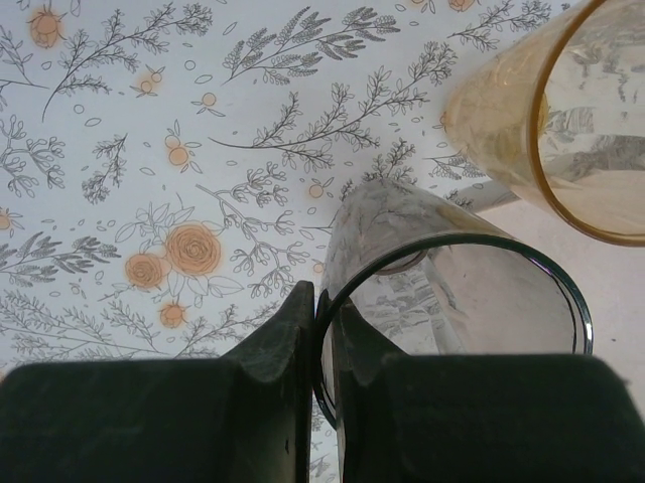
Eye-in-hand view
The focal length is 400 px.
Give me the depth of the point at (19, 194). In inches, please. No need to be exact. 11 in.
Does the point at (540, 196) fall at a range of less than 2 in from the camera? No.
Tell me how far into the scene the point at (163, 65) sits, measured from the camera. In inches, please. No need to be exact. 10 in.
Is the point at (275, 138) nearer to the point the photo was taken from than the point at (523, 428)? No.
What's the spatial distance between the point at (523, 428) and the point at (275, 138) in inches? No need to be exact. 10 in.
